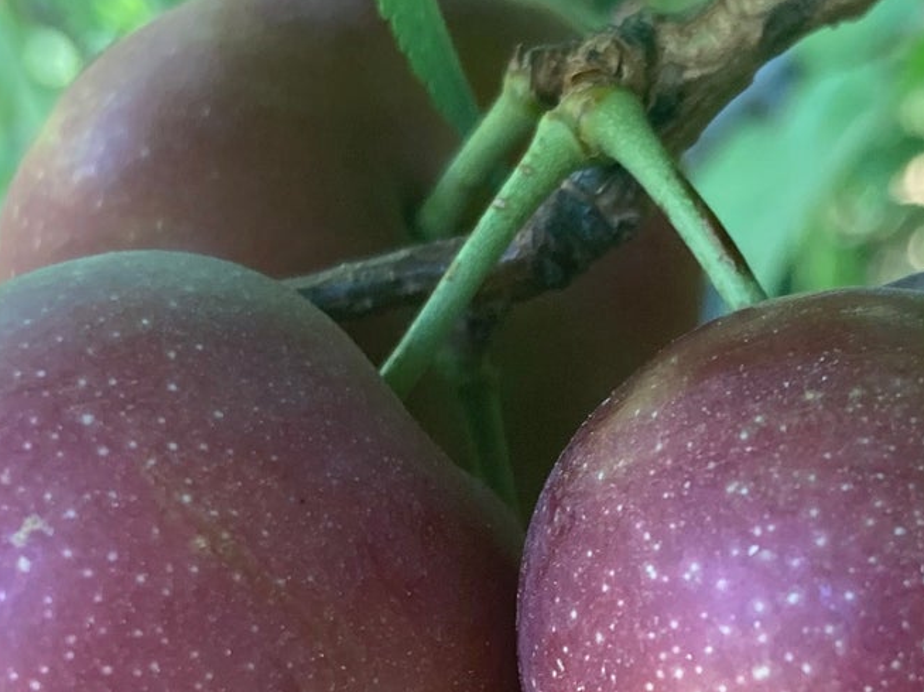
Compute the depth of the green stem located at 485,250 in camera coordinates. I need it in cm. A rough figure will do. Somewhere near 10 cm.
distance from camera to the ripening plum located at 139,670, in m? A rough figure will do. I'd estimate 0.09 m.
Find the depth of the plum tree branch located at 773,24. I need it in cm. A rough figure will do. Somewhere near 10 cm.
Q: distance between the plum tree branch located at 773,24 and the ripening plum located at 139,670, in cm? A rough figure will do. My estimate is 3 cm.
